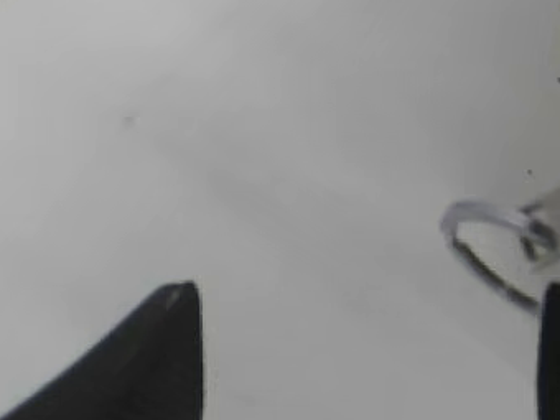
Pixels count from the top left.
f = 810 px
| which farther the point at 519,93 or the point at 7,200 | point at 7,200 |
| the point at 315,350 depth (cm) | 24.6 |
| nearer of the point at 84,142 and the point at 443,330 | point at 443,330 |
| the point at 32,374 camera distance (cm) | 27.2 |
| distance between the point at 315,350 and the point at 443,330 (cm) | 3.8 |
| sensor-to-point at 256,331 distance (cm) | 25.4 |
